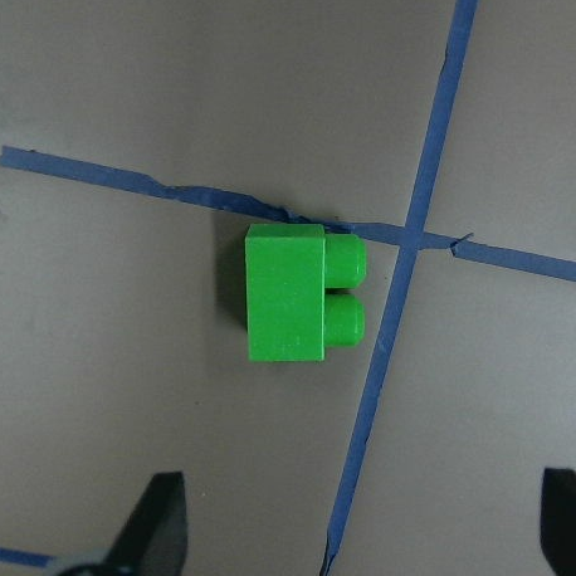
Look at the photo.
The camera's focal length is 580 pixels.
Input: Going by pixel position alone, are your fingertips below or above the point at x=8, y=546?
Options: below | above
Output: above
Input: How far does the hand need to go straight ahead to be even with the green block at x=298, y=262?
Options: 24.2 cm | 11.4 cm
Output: 11.4 cm
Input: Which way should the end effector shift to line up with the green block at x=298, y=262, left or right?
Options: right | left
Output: left
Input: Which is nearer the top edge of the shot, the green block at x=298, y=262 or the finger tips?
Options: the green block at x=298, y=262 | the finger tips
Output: the green block at x=298, y=262
